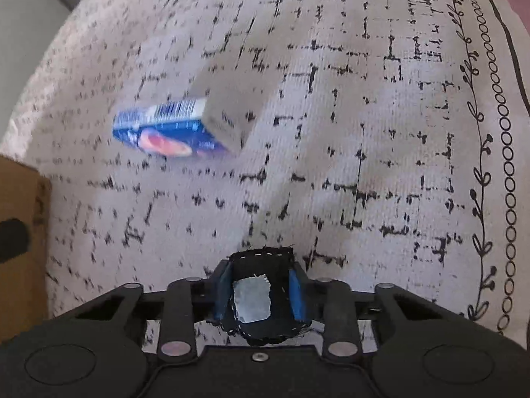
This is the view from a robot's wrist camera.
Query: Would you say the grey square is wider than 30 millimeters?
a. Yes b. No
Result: b.
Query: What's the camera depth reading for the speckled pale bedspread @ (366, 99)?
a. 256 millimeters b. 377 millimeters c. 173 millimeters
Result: c.
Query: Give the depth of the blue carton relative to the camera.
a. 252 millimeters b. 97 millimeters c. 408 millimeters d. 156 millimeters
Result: d.
